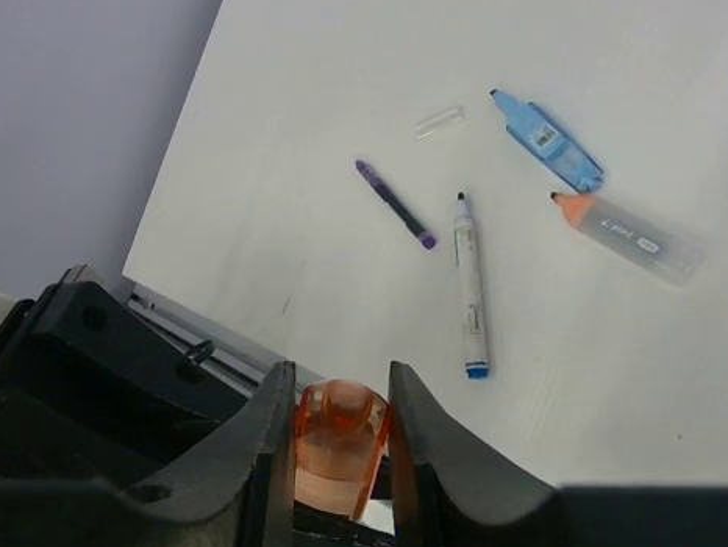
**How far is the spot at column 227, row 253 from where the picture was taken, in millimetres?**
609 millimetres.

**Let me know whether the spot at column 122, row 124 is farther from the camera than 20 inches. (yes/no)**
Yes.

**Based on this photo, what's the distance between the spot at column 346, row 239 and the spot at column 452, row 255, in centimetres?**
10.5 centimetres.

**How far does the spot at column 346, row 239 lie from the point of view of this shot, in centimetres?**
52.1 centimetres.

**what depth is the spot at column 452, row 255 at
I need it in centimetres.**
45.5 centimetres.

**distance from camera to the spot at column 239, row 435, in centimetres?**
9.7 centimetres.

